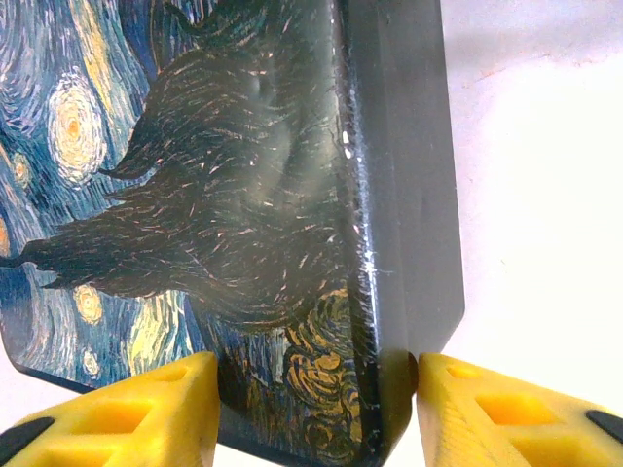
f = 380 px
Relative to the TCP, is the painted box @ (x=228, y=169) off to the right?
No

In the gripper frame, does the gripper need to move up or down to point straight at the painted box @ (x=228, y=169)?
Up

